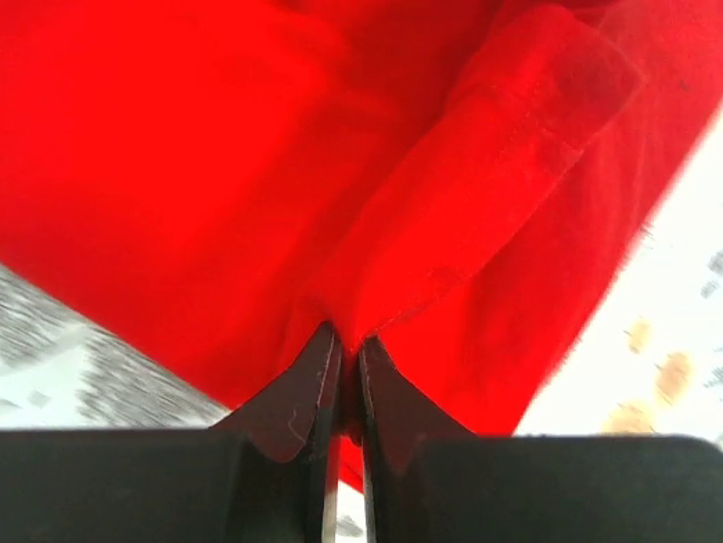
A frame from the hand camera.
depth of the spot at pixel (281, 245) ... 176 millimeters
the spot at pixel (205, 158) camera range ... 165 millimeters
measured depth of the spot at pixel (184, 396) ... 179 millimeters
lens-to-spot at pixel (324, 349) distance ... 121 millimeters
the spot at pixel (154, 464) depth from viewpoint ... 32 millimeters
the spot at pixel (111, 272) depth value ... 158 millimeters
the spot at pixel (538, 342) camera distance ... 225 millimeters
